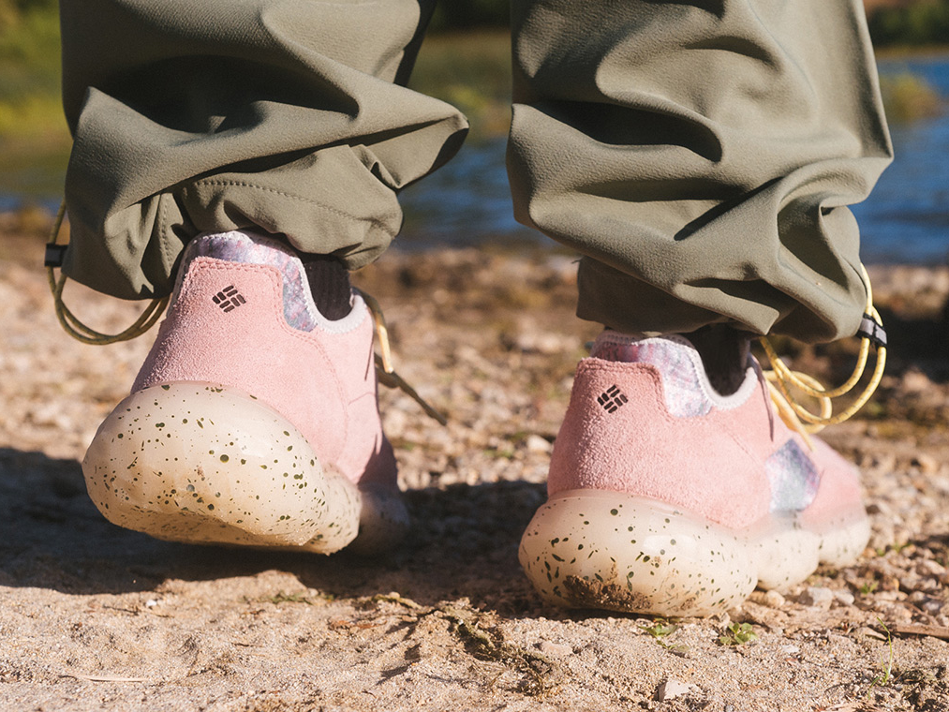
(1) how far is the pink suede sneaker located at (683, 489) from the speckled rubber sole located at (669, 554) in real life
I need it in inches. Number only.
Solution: 1.2
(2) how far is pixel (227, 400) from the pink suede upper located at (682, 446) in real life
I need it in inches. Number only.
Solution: 6.8
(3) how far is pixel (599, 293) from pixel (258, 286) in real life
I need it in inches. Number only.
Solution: 5.3
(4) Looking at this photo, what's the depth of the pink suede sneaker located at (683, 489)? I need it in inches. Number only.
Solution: 21.5
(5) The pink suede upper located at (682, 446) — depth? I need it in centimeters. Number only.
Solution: 55.1
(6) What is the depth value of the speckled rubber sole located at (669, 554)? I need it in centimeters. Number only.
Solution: 52.6
